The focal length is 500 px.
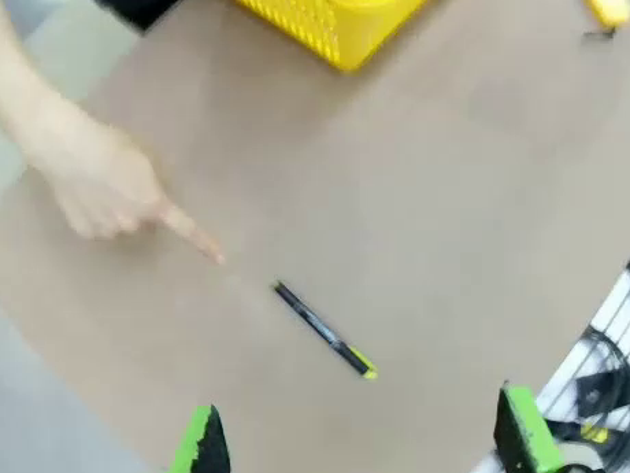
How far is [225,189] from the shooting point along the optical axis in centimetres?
49.9

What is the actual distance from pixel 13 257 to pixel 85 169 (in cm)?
21.7

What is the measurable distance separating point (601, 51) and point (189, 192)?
1.737 feet

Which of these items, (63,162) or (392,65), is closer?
(63,162)

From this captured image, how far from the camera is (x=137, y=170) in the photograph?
1.267ft

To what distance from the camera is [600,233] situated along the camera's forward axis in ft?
1.605

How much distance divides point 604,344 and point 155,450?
1.906 ft

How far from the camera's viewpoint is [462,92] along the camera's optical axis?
1.691ft

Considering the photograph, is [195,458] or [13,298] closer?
[195,458]

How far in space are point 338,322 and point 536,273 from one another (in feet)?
0.701

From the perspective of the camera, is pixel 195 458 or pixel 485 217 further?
pixel 485 217

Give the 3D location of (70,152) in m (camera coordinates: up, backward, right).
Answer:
(0.068, -0.358, -0.194)

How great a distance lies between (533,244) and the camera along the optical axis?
488 millimetres

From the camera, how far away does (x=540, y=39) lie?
52.9 cm

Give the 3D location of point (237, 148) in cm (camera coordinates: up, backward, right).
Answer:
(9.1, -50.6, -8.0)

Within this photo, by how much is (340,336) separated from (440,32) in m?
0.359

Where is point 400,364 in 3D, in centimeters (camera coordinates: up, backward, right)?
(-12.5, -47.1, 8.4)

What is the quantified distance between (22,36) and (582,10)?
184.2cm

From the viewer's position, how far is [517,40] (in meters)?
0.528

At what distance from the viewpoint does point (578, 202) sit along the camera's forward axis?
0.495m

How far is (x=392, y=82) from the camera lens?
1.697 feet

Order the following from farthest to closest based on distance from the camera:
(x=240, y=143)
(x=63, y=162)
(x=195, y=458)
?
(x=240, y=143), (x=63, y=162), (x=195, y=458)

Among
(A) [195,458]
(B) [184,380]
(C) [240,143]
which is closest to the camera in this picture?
(A) [195,458]
